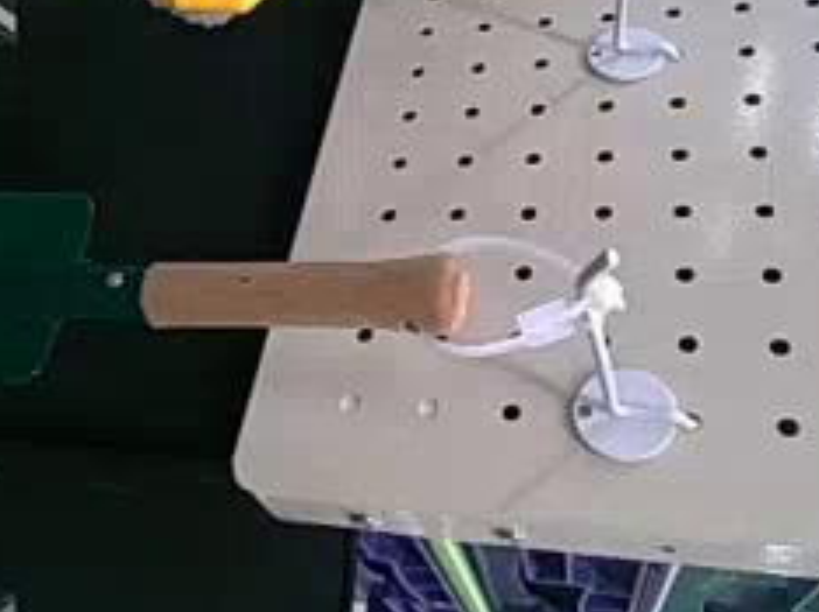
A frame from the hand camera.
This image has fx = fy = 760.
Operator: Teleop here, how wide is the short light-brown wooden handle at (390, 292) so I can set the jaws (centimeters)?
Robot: 1.6 centimeters
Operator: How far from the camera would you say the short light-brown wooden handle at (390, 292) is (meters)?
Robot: 0.181 meters
